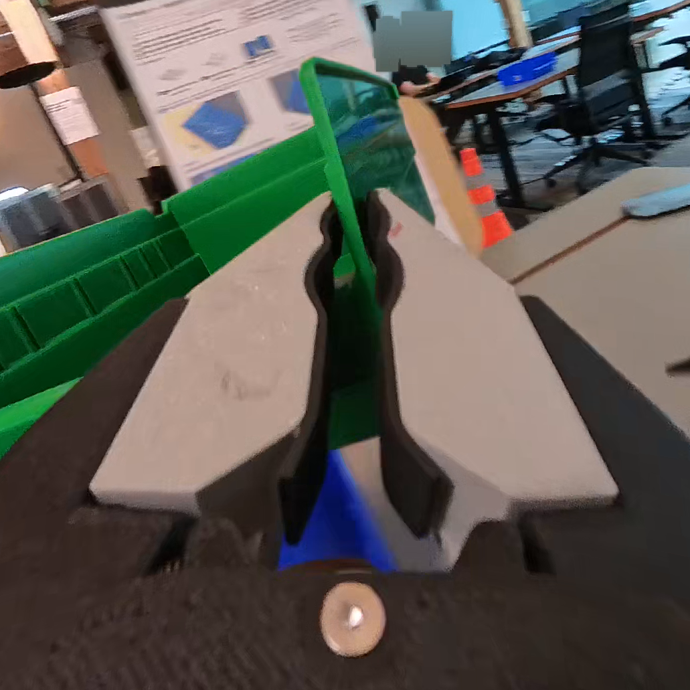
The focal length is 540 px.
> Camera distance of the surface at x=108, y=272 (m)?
0.292m.
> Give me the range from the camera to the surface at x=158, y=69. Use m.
I'd estimate 0.581m.
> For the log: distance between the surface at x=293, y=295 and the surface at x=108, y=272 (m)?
0.232m or so.
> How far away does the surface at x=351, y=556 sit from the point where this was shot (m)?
Around 0.427m.
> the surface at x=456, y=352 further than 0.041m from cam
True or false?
true
